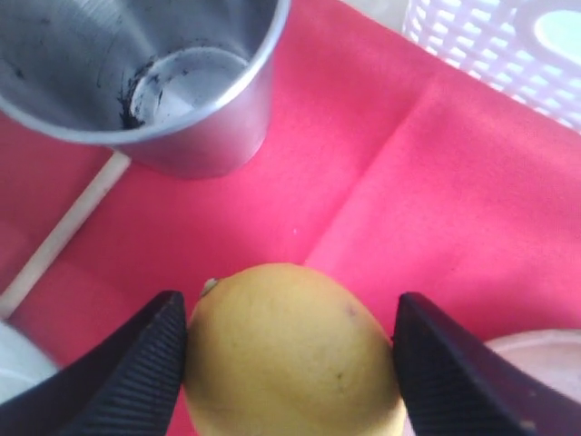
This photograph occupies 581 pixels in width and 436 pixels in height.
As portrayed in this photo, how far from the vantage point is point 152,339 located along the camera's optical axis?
92 millimetres

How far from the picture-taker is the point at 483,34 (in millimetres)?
143

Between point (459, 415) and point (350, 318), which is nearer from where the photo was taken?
point (459, 415)

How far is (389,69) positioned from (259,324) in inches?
4.37

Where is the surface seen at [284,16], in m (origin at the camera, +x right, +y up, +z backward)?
(-0.001, 0.040, -0.098)

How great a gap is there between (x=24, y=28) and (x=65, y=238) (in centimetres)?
7.5

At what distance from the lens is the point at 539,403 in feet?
0.228

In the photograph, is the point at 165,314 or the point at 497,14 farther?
the point at 497,14

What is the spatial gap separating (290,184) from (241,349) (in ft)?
0.248

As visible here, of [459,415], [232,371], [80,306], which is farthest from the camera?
[80,306]

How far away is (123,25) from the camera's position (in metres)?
0.157

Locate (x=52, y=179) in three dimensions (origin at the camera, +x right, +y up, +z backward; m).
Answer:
(-0.089, 0.008, -0.170)

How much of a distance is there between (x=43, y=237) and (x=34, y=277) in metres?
0.015

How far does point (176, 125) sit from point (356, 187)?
8.7 centimetres

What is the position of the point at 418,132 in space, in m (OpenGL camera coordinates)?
(0.048, 0.025, -0.167)

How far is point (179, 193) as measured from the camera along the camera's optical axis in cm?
16.7

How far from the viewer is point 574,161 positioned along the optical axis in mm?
160

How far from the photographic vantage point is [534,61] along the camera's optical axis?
14.0 centimetres

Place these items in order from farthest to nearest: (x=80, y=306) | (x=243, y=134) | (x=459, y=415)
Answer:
(x=80, y=306) → (x=243, y=134) → (x=459, y=415)

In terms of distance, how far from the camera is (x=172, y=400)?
108mm

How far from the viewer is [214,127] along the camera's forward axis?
106 mm

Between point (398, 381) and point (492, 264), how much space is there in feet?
0.220

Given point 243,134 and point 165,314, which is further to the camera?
point 243,134
